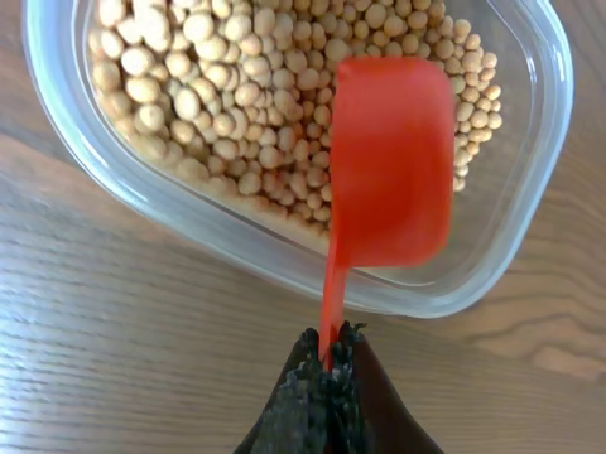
### what depth is the red plastic scoop @ column 390, row 164 at
(1) 6cm
(2) 10cm
2

### what depth is the point at column 107, row 215 at
(1) 2cm
(2) 4cm
(3) 16cm
(4) 8cm
3

### what depth is the point at column 243, row 106 at
(1) 12cm
(2) 43cm
(3) 81cm
(4) 23cm
1

### what depth is the point at column 336, row 425 at
(1) 12cm
(2) 6cm
2

### what depth is the point at column 181, row 139 at
(1) 11cm
(2) 2cm
(3) 5cm
1

### what depth is the point at column 135, row 77 at
(1) 7cm
(2) 10cm
2

### From where the camera is, is the point at column 130, row 67 the more distant one compared to the point at column 591, row 158?
(1) Yes
(2) No
2

### The red plastic scoop @ column 390, row 164 is how far from the point at column 591, row 158?
(1) 27cm
(2) 13cm
(3) 6cm
1

